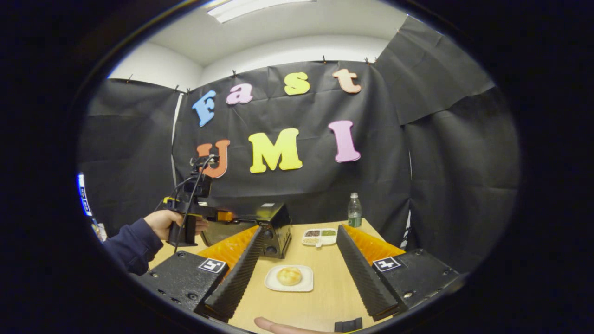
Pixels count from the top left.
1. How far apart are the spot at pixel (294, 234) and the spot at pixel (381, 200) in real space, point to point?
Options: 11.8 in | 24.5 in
24.5 in
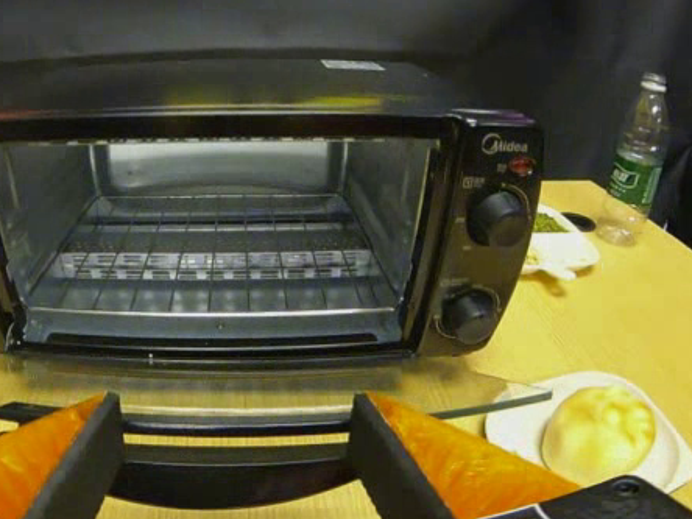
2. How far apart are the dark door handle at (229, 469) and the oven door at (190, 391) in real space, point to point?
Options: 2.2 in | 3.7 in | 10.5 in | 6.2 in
6.2 in
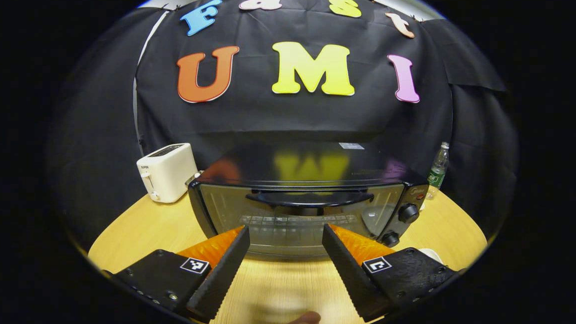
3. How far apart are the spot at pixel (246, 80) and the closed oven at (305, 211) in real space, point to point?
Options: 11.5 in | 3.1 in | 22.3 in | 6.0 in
22.3 in
